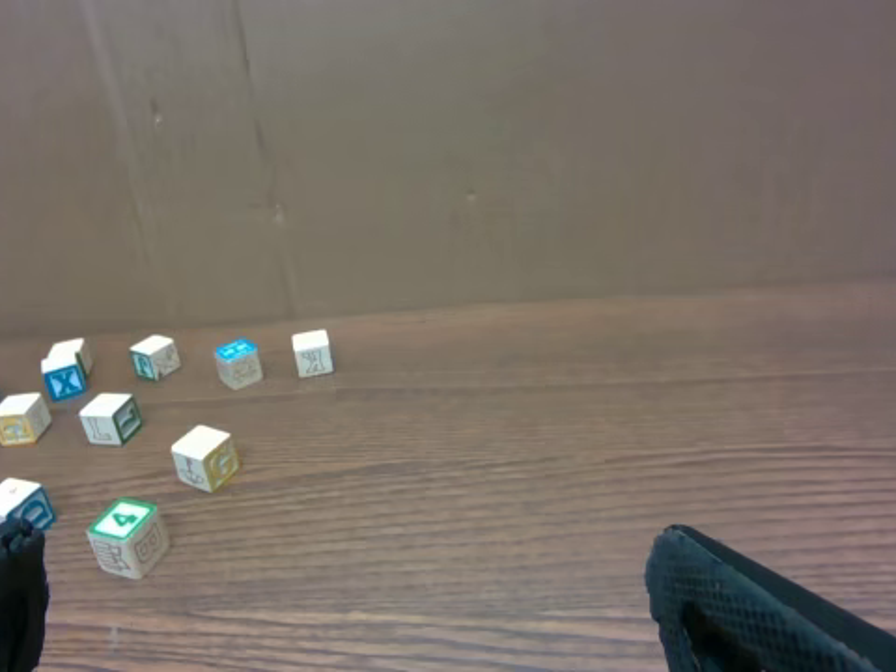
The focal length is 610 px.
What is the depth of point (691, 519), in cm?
33.1
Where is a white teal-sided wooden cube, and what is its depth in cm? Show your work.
Location: (127, 532)
Endpoints: (101, 567), (158, 511)
Span in the image = sqrt((158 - 101)**2 + (567 - 511)**2) = 80 px
Real span ~ 4.6 cm
Depth = focal length * real span / span in the image = 610 * 4.6 / 80 = 35.1 cm
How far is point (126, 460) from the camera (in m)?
0.45
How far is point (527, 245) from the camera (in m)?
0.60
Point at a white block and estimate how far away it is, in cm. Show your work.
Location: (206, 460)
Endpoints: (183, 480), (229, 434)
Span in the image = sqrt((229 - 183)**2 + (480 - 434)**2) = 65 px
Real span ~ 4.5 cm
Depth = focal length * real span / span in the image = 610 * 4.5 / 65 = 42.2 cm
